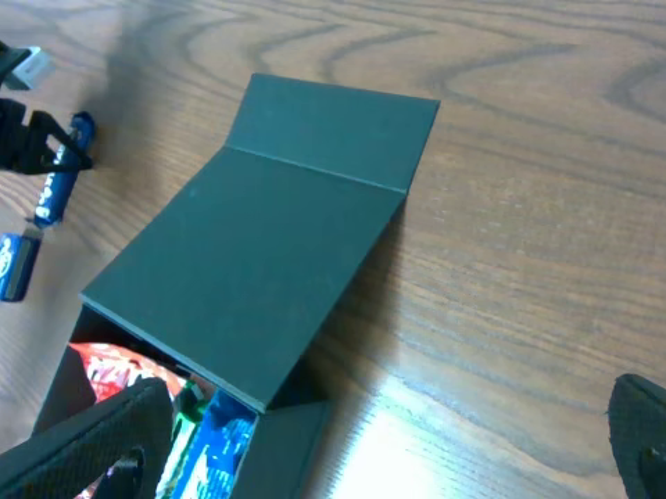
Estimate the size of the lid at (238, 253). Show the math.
True span: about 25.4 cm
Endpoints: (172, 354), (346, 89)
Span in pixels = sqrt((346 - 172)^2 + (354 - 89)^2) = 317 px
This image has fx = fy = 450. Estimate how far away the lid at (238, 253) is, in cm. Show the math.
Depth = focal length * true span / span in pixels = 450 * 25.4 / 317 = 36.1 cm
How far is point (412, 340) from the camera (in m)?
0.322
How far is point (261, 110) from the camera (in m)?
0.426
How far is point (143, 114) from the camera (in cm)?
49.7
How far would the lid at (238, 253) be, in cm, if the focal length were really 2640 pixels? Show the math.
Depth = focal length * true span / span in pixels = 2640 * 25.4 / 317 = 211.5 cm
